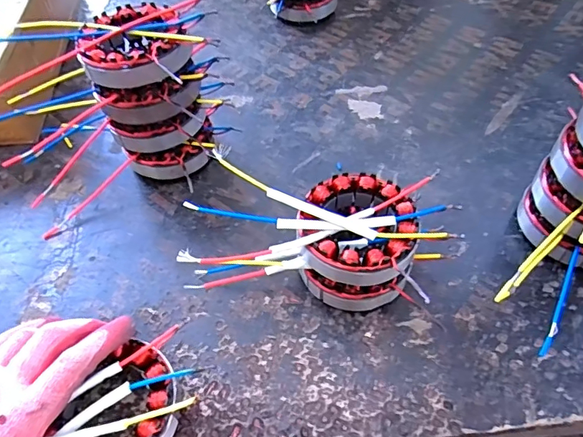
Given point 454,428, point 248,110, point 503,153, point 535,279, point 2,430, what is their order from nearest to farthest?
point 2,430 → point 454,428 → point 535,279 → point 503,153 → point 248,110

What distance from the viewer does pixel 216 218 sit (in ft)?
1.38

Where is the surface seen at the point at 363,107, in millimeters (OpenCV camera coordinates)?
(78, -120, 501)

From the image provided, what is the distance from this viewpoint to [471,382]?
0.32 meters

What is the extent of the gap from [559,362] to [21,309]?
0.40 metres

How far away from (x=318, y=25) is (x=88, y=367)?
48.7cm

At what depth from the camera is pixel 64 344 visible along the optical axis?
0.29 m

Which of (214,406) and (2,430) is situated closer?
(2,430)

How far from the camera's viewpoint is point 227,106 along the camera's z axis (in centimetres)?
50.0

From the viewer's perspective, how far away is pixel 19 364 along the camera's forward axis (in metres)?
0.28

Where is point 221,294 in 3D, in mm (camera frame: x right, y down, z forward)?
(-56, 61, 373)

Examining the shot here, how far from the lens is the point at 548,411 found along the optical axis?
1.006ft

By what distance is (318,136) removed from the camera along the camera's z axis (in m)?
0.48

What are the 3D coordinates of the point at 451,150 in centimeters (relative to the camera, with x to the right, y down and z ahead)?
(15.7, -6.7, 45.5)

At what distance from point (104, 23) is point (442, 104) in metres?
0.34

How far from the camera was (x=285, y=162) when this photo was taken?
45.5cm

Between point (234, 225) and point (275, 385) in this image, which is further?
point (234, 225)

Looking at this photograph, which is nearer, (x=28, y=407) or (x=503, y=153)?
(x=28, y=407)

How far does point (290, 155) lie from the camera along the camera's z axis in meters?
0.46

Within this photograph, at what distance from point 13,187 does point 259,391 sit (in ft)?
1.02

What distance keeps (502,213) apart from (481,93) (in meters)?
0.16

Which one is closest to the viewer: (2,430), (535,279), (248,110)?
(2,430)

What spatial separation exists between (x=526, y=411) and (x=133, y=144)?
36.5 cm
